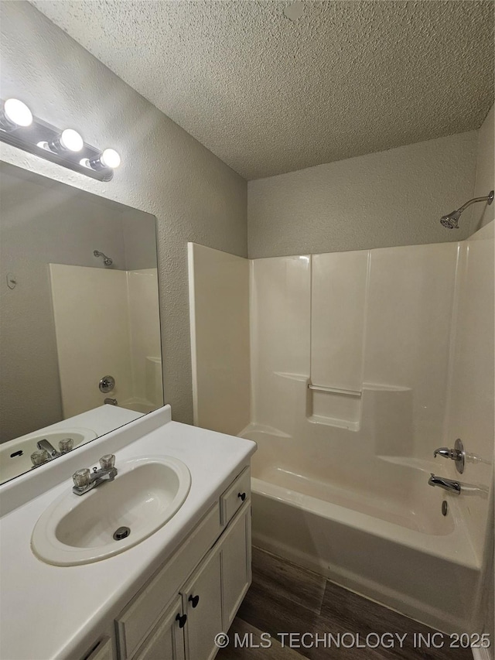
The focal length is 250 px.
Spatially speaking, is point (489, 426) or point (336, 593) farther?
point (336, 593)

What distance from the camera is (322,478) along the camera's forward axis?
1940mm

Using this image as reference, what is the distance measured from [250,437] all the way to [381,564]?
1.10 m

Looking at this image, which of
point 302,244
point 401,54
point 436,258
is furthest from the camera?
point 302,244

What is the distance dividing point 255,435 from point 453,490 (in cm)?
129

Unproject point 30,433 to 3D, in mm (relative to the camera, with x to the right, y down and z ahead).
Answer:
(-745, 356, 868)

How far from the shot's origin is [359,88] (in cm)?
116

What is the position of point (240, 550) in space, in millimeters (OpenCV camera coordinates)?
(-32, 953, 1093)

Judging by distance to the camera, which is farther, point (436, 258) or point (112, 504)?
point (436, 258)

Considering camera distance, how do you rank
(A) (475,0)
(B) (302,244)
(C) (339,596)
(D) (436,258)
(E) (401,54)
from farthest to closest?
(B) (302,244) → (D) (436,258) → (C) (339,596) → (E) (401,54) → (A) (475,0)

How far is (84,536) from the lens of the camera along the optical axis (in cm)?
80

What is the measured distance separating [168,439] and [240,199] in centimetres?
180

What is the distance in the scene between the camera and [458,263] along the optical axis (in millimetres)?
1536

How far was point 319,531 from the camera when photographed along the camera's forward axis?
4.40ft

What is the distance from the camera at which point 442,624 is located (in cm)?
113

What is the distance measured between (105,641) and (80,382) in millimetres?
761

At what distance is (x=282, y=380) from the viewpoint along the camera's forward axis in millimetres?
2080

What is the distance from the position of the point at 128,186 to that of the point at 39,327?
2.37 feet

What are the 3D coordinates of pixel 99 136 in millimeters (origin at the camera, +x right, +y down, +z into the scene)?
(-603, -788, 1029)

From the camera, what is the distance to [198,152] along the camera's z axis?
156 cm

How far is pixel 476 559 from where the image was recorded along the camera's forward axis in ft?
3.48

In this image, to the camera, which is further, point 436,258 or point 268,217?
point 268,217

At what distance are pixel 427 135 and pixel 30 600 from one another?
2.48 meters
